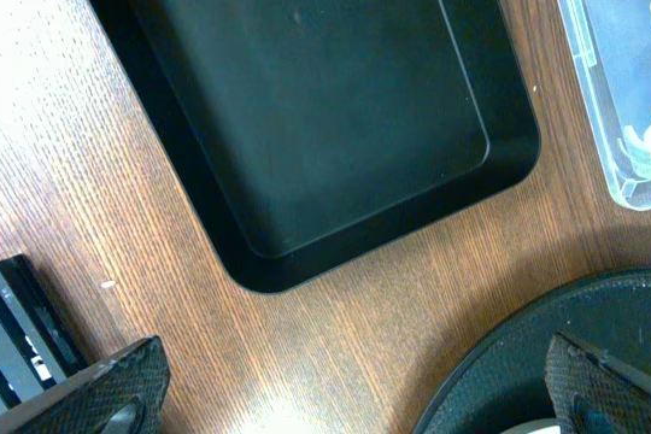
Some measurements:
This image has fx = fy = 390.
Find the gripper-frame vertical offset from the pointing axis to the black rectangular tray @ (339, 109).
up: 0.027 metres
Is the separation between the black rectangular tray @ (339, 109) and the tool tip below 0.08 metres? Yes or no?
no
